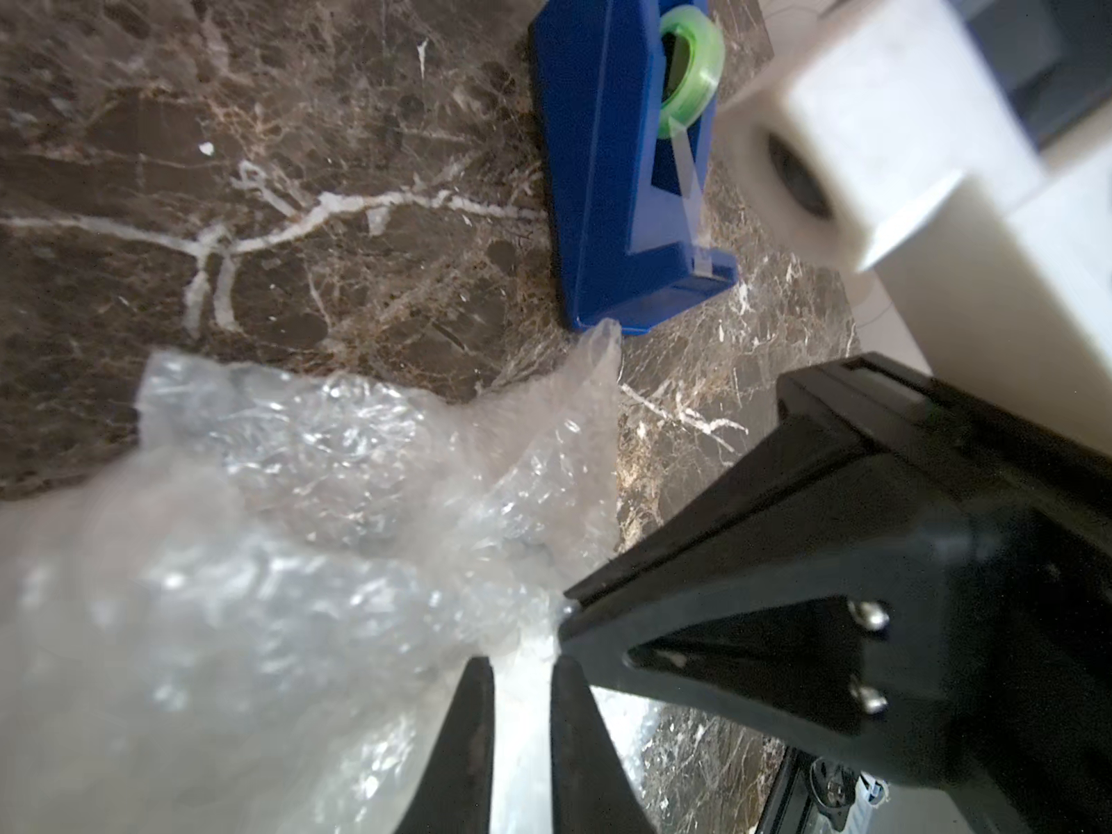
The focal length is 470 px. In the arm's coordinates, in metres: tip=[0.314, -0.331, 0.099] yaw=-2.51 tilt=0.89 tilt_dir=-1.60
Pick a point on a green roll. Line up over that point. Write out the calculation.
Green roll: pixel (691, 36)
Spot straight below the gripper: (373, 610)
Gap right in the image ≈ 0.093 m
Gap up in the image ≈ 0.214 m
Image right, in the arm's axes = (cos(yaw), sin(yaw)) = (cos(-2.51), sin(-2.51)) = (-0.807, -0.590)
Image up, in the arm's axes = (-sin(yaw), cos(yaw)) = (0.590, -0.807)
Move = gap right × image right + gap up × image up = 0.093 × (-0.807, -0.590) + 0.214 × (0.590, -0.807) = (0.051, -0.228) m
Goal = tip + move = (0.314, -0.331) + (0.051, -0.228) = (0.365, -0.559) m
Distance to move = √(0.051² + (-0.228)²) = 0.234 m
Lined up already (within 0.02 m)? 0.234 ≥ 0.02, so no
